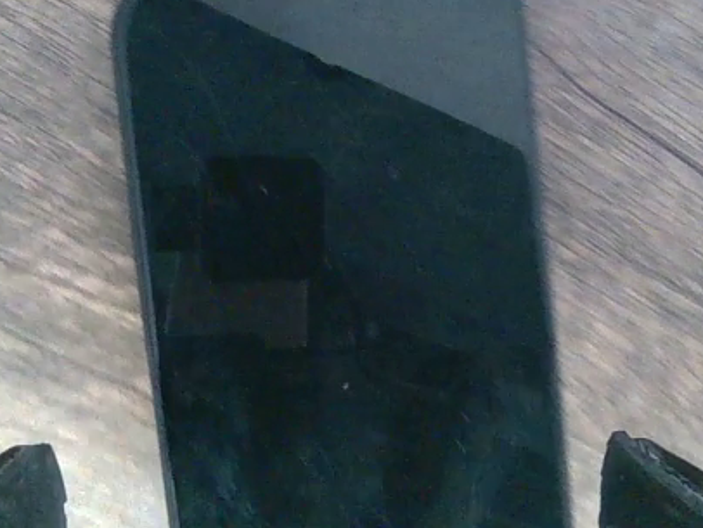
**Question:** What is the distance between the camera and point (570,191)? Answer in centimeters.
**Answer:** About 13.1 centimeters.

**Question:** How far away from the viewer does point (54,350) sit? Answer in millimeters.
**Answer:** About 119 millimeters.

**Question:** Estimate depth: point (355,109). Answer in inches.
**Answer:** About 4.6 inches.

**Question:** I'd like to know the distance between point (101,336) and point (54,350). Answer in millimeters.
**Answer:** About 9 millimeters.

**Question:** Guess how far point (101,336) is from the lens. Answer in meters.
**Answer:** About 0.120 meters.

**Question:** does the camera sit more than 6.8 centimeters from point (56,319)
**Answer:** Yes.

